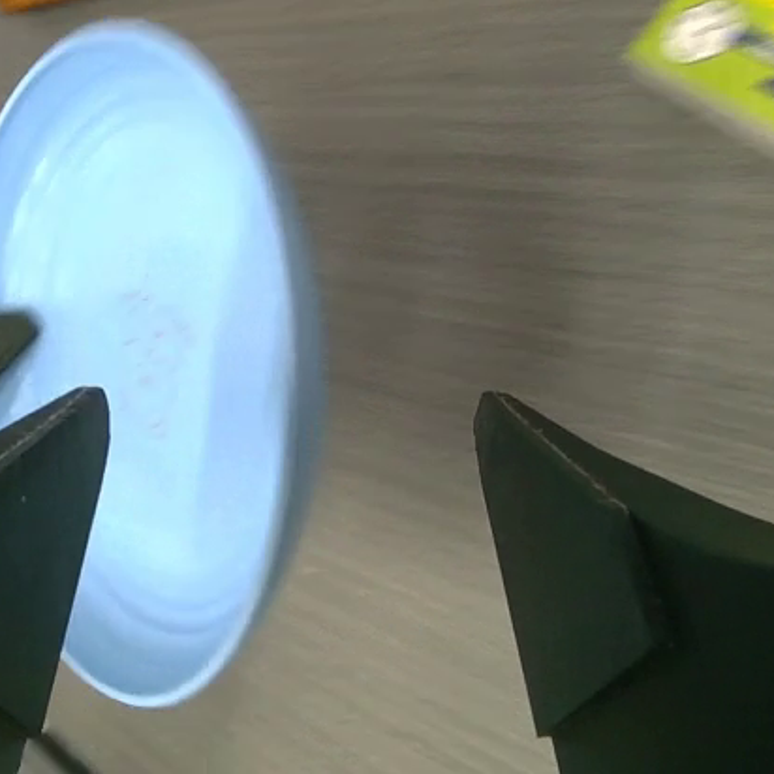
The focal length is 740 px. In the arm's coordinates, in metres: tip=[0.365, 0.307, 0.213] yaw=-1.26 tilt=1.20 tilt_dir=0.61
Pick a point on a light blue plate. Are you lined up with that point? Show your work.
Light blue plate: at (130, 215)
Where the gripper would land if lowered vertically: (307, 413)
Error right in the image ≈ -0.092 m
Error up in the image ≈ 0.073 m
Image right, in the arm's axes = (cos(yaw), sin(yaw)) = (cos(-1.26), sin(-1.26)) = (0.306, -0.952)
Image up, in the arm's axes = (-sin(yaw), cos(yaw)) = (0.952, 0.306)
Move = error right × image right + error up × image up = -0.092 × (0.306, -0.952) + 0.073 × (0.952, 0.306) = (0.041, 0.110) m
New position = tip + move = (0.365, 0.307) + (0.041, 0.110) = (0.406, 0.417) m
Length of the move = √(0.041² + 0.110²) = 0.117 m
Lined up (within 0.02 m)? 0.117 ≥ 0.02, so no
